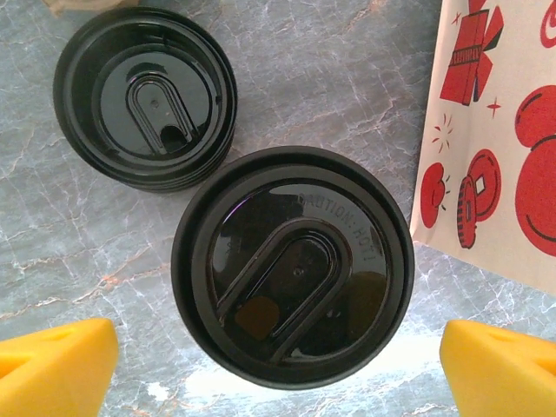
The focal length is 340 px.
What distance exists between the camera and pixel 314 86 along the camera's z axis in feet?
0.785

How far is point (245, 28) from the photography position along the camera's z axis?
0.238 meters

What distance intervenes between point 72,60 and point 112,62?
0.022 m

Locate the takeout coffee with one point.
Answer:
(294,264)

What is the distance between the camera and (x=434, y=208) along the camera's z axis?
212mm

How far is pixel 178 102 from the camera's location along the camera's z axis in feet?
0.624

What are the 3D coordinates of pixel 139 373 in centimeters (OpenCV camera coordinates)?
(-8.9, 11.0, 22.6)

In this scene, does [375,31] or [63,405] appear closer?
[63,405]

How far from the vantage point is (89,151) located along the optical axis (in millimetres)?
170

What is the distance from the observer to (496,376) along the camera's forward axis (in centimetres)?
7.2

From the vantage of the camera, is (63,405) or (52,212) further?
(52,212)

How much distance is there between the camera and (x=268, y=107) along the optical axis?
9.32 inches

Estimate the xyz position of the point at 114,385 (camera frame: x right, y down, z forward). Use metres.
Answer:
(-0.106, 0.117, 0.224)

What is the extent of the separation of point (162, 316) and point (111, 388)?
57 mm

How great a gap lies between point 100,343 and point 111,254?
0.155 metres

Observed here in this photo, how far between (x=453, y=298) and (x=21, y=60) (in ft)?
1.112

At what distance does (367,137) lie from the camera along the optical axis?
0.787 ft

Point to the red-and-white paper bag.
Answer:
(496, 131)
